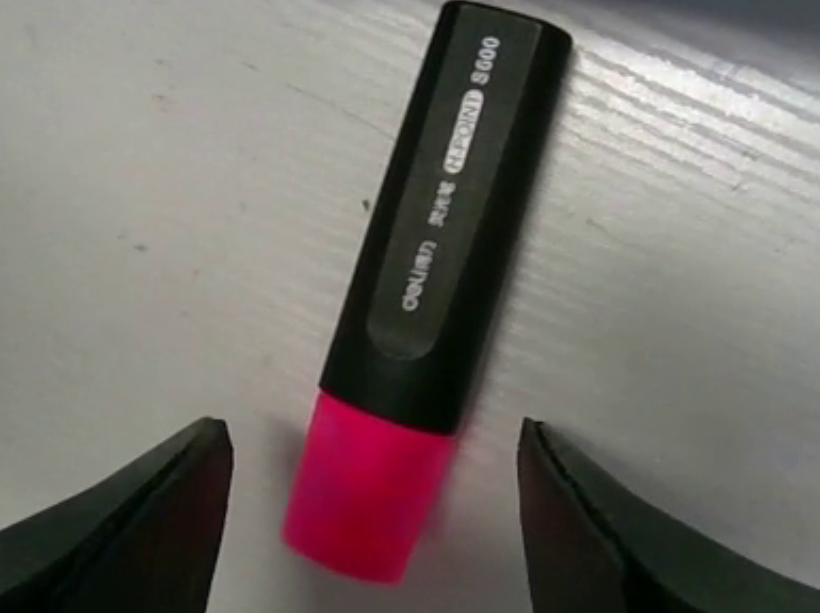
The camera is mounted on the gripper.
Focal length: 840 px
**Question:** I'd like the distance from the camera to the pink-capped highlighter at 414,328. Answer in inches. Roughly is fine.
**Answer:** Approximately 6 in

